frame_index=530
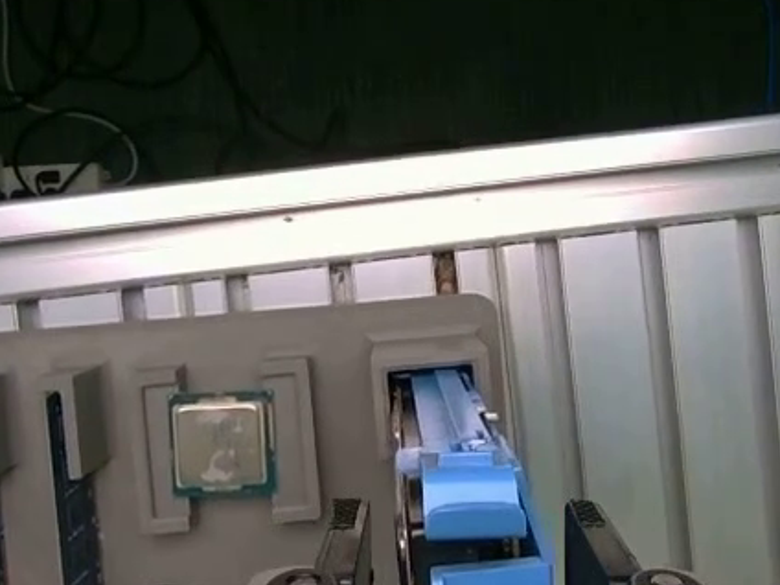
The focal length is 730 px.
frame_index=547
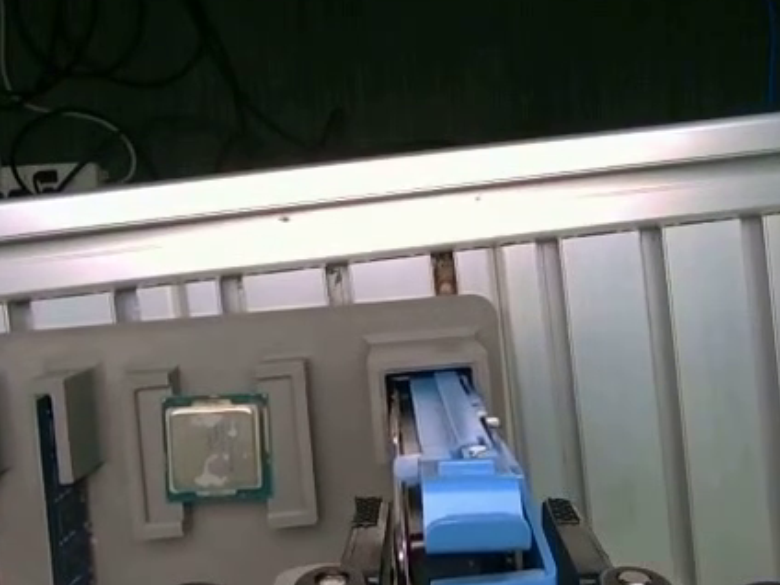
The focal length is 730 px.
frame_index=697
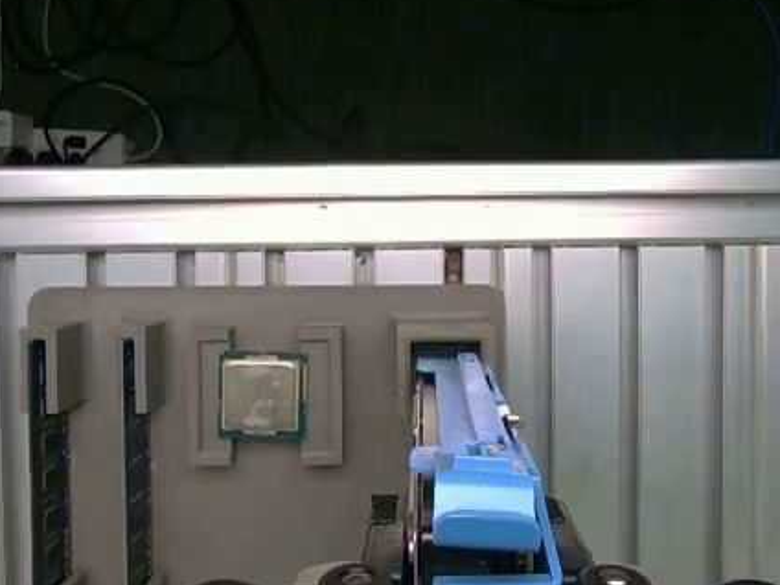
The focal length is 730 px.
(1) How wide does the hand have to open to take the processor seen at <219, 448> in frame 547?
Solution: 0.036 m, roughly.
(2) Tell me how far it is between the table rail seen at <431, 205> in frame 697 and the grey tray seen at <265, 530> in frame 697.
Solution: I get 0.163 m.
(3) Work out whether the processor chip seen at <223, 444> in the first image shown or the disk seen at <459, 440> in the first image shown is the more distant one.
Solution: The processor chip is the farther one.
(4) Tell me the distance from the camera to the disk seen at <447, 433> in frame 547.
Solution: About 0.170 m.
